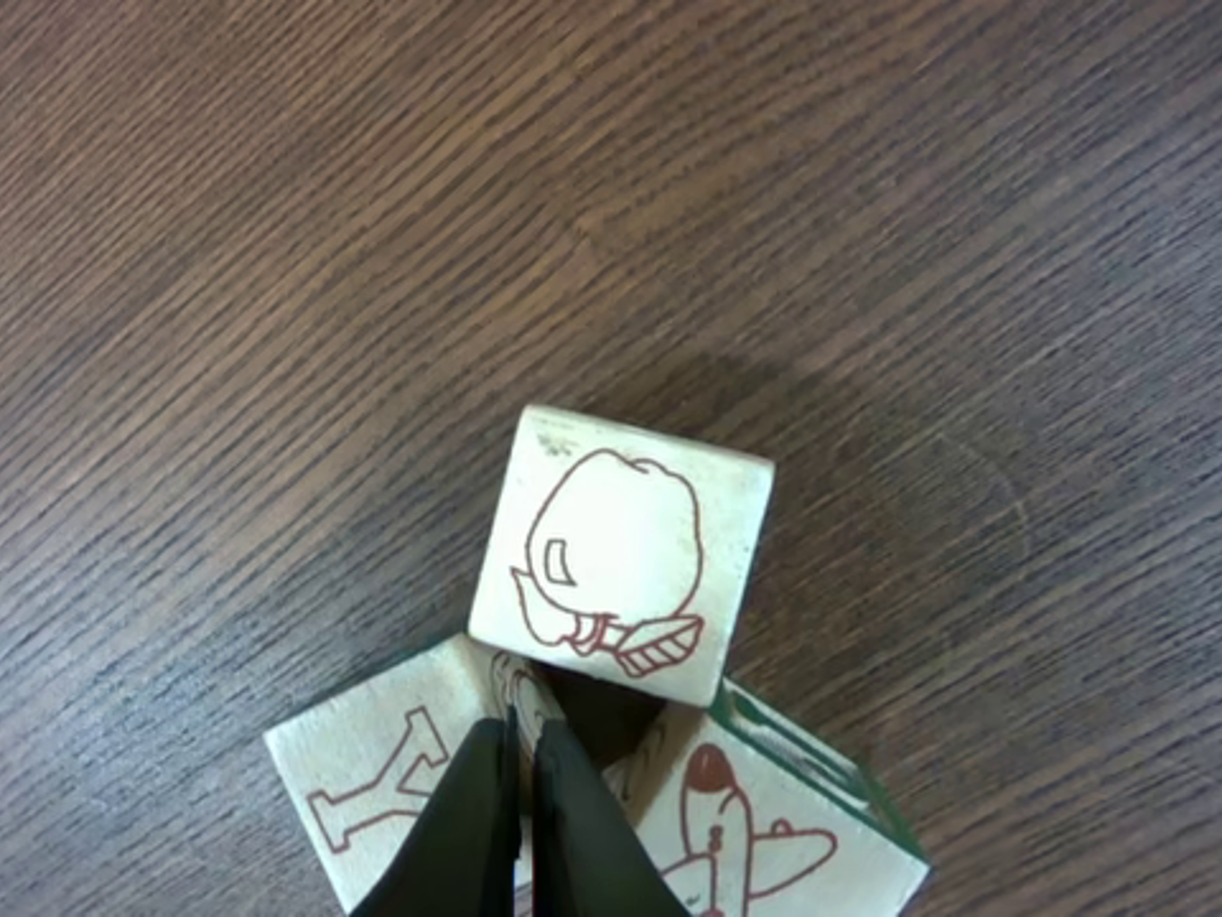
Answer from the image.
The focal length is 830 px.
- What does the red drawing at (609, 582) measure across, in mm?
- 20 mm
